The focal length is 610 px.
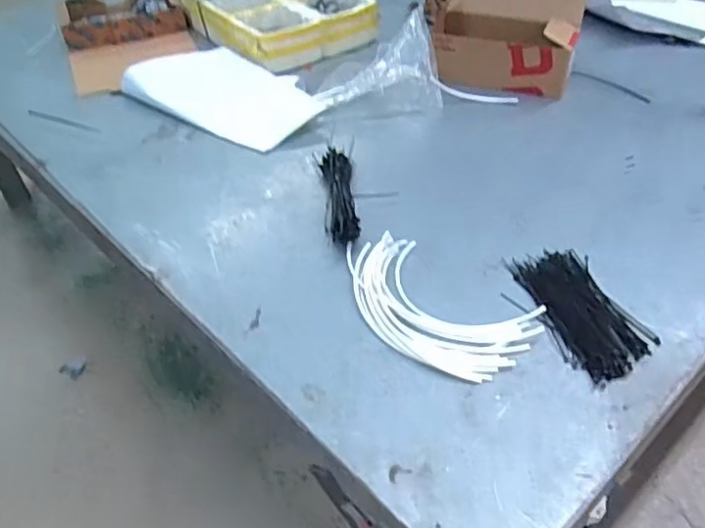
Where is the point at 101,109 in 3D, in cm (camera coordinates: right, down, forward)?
(-39.5, -24.4, 96.5)

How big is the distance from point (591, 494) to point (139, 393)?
0.810 m

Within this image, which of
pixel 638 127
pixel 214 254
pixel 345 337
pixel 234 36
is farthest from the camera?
pixel 234 36

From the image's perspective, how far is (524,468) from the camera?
513 millimetres

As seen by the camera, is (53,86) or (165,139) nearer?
(165,139)

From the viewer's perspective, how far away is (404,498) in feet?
1.621

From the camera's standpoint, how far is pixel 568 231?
714mm

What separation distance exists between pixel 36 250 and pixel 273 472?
78.3cm

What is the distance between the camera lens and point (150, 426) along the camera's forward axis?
102.8 centimetres

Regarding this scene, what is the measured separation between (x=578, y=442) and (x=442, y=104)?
565 millimetres

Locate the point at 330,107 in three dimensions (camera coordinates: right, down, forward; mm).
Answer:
(-32, -234, 909)

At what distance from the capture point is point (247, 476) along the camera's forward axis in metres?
0.962

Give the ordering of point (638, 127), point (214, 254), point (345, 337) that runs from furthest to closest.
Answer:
point (638, 127) > point (214, 254) > point (345, 337)

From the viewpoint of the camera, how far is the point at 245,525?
0.915 meters

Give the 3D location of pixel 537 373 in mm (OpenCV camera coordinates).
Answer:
(173, 102, 572)

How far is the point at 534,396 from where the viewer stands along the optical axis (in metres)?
0.556

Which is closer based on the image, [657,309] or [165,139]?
[657,309]

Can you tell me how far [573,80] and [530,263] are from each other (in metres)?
0.438

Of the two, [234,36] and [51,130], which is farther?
[234,36]

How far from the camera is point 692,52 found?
1009 millimetres

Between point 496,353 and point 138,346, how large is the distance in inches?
30.38

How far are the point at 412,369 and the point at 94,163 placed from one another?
54.0 cm

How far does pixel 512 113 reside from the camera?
91.6 cm
